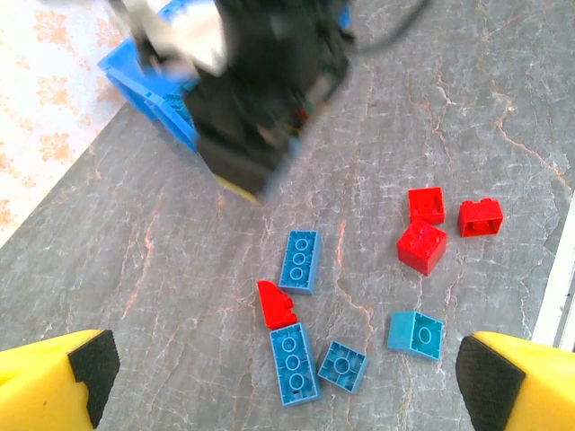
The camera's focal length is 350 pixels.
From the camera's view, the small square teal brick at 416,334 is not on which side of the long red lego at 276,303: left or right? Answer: left
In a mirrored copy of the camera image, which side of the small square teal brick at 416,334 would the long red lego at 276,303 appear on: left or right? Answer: right
